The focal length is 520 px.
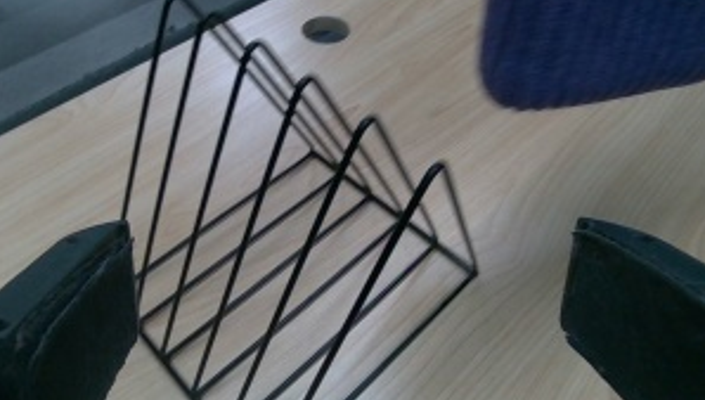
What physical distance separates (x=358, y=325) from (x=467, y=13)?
37.7 cm

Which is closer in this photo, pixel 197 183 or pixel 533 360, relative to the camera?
pixel 533 360

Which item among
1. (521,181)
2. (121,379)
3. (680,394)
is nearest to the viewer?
(680,394)

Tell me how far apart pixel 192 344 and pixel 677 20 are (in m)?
0.29

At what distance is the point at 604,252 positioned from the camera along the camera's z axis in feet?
0.28

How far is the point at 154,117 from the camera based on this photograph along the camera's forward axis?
43.5cm

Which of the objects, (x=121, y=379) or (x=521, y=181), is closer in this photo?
(x=121, y=379)

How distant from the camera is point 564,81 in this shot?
0.627 feet

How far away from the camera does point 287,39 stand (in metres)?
0.52

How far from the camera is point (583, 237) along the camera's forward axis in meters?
0.09

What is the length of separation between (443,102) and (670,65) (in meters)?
0.27

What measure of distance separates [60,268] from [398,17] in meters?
0.53

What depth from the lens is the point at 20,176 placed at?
38.4 cm

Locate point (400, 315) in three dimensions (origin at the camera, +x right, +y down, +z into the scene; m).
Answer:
(0.030, 0.075, 0.334)

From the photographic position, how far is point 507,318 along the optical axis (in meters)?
0.34

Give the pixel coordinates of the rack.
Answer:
(301, 275)

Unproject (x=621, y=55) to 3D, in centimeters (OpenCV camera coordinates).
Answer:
(9.3, -5.1, 19.3)

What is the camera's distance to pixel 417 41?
0.52 meters
